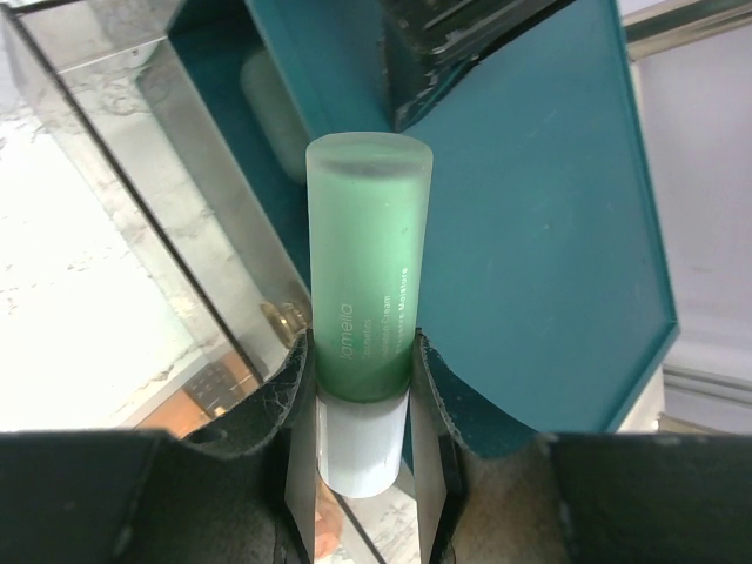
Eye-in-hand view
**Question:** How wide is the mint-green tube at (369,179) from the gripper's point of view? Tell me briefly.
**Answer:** About 2.9 centimeters across.

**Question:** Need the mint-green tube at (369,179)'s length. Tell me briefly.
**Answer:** About 7.5 centimeters.

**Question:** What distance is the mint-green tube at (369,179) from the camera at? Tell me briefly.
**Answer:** About 10.3 centimeters.

